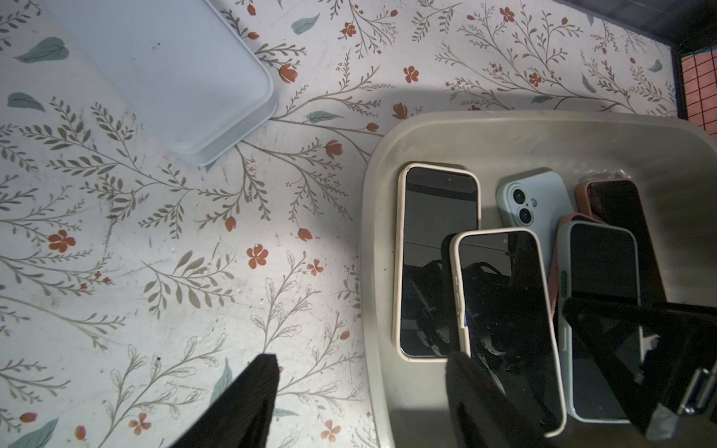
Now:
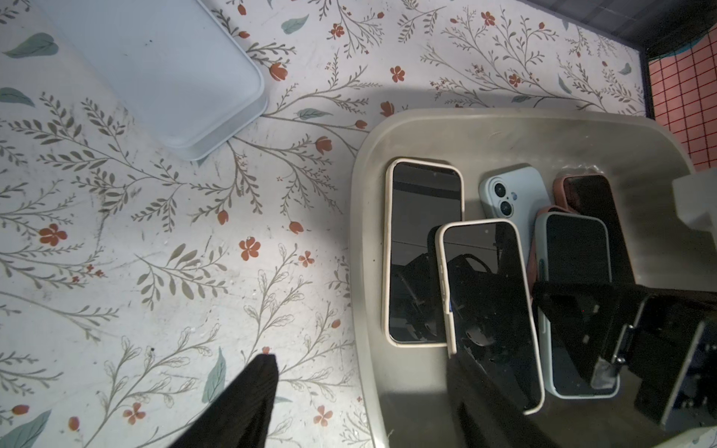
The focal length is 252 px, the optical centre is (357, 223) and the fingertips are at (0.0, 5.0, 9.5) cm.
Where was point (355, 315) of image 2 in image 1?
[365, 327]
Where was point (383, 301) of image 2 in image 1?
[394, 312]
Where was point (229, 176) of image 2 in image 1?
[237, 182]
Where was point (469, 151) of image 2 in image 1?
[486, 155]
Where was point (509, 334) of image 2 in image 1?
[526, 346]
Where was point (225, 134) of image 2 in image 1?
[233, 138]
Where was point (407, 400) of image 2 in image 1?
[418, 416]
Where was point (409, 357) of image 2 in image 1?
[421, 372]
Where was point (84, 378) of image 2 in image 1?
[91, 387]
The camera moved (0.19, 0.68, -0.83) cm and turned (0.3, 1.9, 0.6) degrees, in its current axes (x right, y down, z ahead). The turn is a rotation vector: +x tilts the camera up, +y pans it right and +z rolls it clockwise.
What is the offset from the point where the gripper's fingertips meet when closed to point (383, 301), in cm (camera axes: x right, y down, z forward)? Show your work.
Same point in image 1: (394, 312)
Lens distortion: small
Corrected for the turn = (394, 312) rotated by (-0.3, -1.9, -0.6) degrees = (386, 313)
Shift in y = 313 − 301 = 12 px
Pixels from centre = 313 − 223 = 90 px
Depth = (focal length × move down − pixels from centre × move ahead) ÷ shift = (252 × 0.68 − 90 × (-0.83)) ÷ 12 = (171.36 − (-74.7)) ÷ 12 = 246.06 ÷ 12 = 20.5 cm
Right of the camera ≈ 2.1 cm
Down from the camera ≈ 5.9 cm
Offset = (right, down, depth) − fingertips = (2.1, 5.9, 20.5) − (0.0, 5.0, 9.5) = (2.1, 0.9, 11.0) cm
Between the fingers? no
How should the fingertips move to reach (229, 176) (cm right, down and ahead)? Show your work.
Same point in image 1: (237, 182)
Lens distortion: small
Corrected for the turn = (237, 182) rotated by (-0.3, -1.9, -0.6) degrees = (226, 184)
Shift in y = 184 − 176 = 8 px, too small to triangulate
Estimated depth ≈ 20.6 cm
Right of the camera ≈ -10.6 cm
Down from the camera ≈ -3.6 cm
Offset = (right, down, depth) − fingertips = (-10.6, -3.6, 20.6) − (0.0, 5.0, 9.5) = (-10.6, -8.6, 11.1) cm
Between the fingers? no
